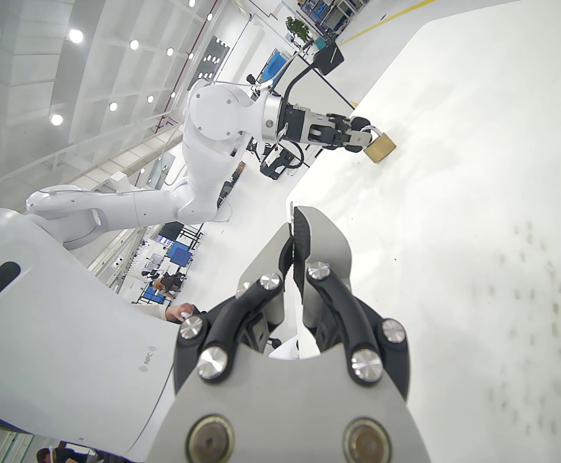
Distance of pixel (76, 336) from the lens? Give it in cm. 26.6 cm.
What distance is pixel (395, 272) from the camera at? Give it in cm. 24.3 cm.
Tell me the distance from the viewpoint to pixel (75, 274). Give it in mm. 316 mm.
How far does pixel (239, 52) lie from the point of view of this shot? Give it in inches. 205.8 in.
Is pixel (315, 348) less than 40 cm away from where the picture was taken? Yes.
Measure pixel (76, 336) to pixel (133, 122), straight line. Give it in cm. 611.2 cm.
